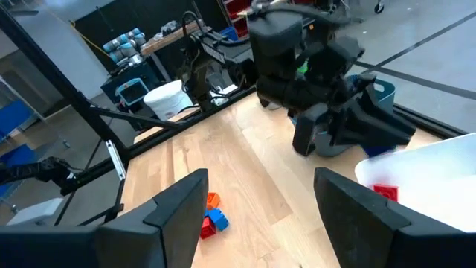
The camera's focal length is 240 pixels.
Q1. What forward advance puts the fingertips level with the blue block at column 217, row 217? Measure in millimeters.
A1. roughly 283 mm

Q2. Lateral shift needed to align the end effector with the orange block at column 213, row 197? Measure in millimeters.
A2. 66 mm to the left

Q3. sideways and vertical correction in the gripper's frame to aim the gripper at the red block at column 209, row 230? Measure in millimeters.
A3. 69 mm to the left and 280 mm down

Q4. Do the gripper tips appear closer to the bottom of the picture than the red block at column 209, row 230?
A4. no

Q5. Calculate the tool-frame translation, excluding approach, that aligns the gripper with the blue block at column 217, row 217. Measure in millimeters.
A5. 53 mm to the left and 253 mm down

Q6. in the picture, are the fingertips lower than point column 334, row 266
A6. no

